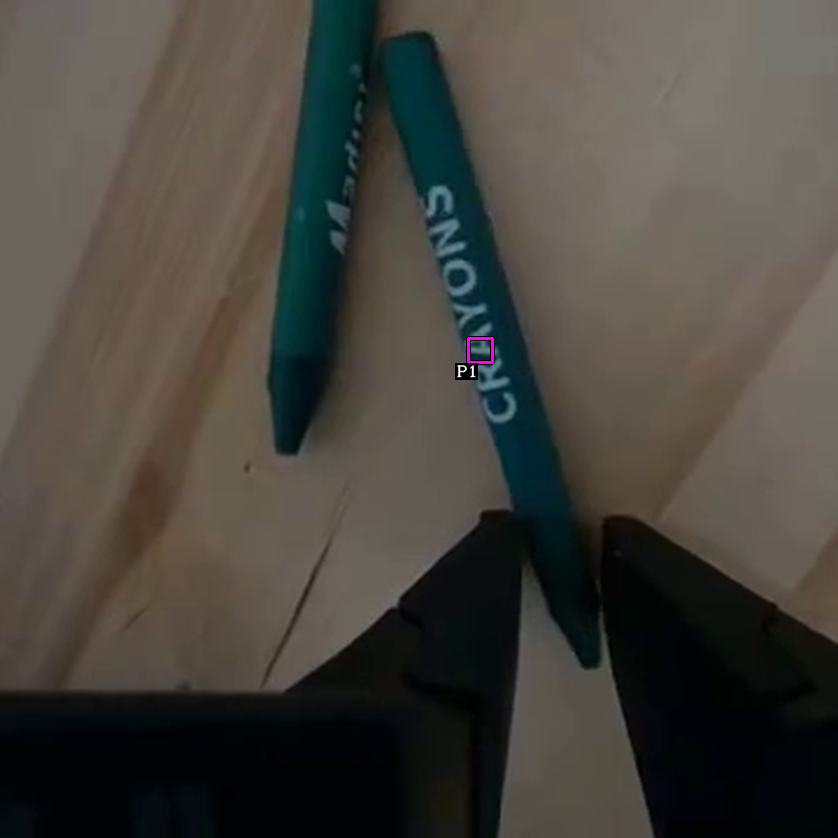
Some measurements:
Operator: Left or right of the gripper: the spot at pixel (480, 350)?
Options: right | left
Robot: left
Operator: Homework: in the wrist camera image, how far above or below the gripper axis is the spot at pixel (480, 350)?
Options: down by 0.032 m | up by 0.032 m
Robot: up by 0.032 m
